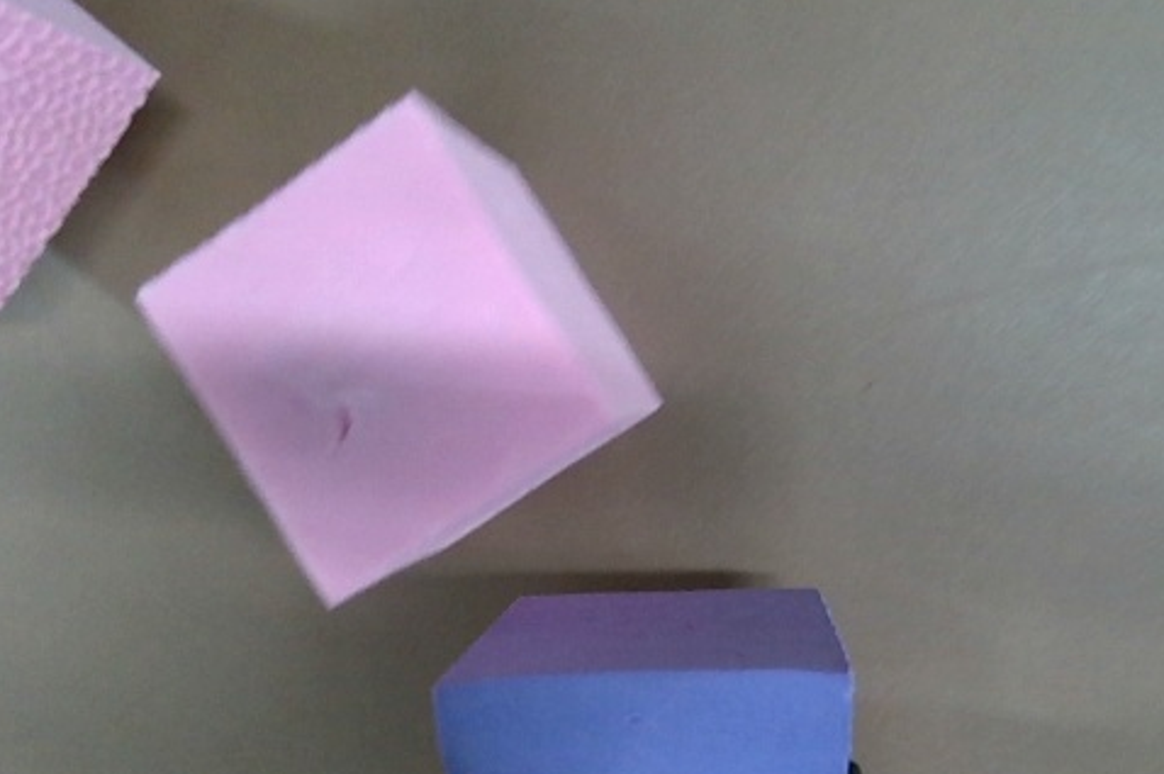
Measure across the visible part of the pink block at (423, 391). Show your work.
True size ≈ 6.2 cm
Edge pixels: (290, 183), (501, 511)
Size in pixels = √((501 − 290)² + (511 − 183)²) = 390 px
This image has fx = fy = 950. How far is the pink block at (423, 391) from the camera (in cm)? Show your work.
Distance from the camera = focal length × true size ÷ size in pixels = 950 × 6.2 ÷ 390 = 15.1 cm
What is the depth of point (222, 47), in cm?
20.8
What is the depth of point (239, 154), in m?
0.21
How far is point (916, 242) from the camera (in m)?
0.20
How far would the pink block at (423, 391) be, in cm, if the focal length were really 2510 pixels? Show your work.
Distance from the camera = focal length × true size ÷ size in pixels = 2510 × 6.2 ÷ 390 = 39.9 cm
